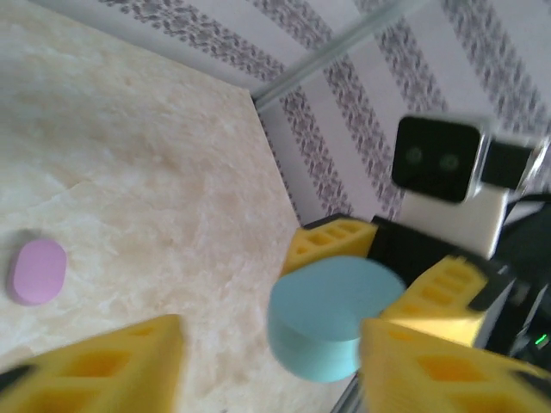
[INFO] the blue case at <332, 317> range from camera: 11.5 centimetres
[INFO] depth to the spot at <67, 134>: 40.0 centimetres
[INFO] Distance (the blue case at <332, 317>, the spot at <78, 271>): 32.5 centimetres
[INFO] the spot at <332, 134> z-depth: 80.7 centimetres
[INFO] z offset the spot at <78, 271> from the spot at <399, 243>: 16.5 centimetres
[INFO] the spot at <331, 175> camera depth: 81.5 centimetres
